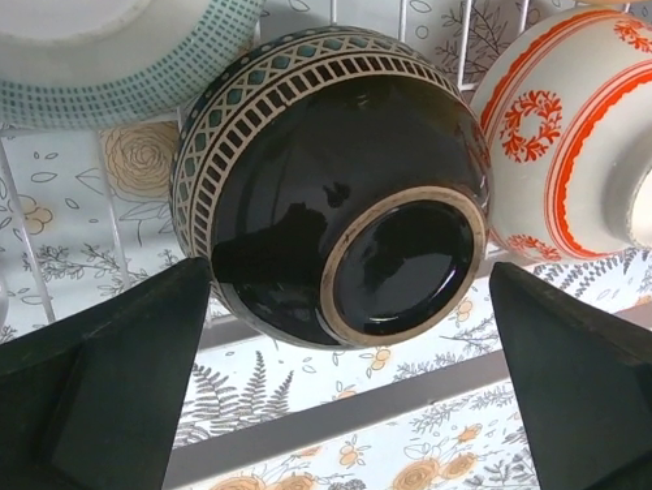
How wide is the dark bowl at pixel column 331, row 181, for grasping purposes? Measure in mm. 96
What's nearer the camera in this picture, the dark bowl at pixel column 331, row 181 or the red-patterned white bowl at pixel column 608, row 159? dark bowl
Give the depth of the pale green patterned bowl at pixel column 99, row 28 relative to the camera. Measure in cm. 10
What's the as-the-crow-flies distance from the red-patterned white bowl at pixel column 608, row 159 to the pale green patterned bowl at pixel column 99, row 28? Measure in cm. 16
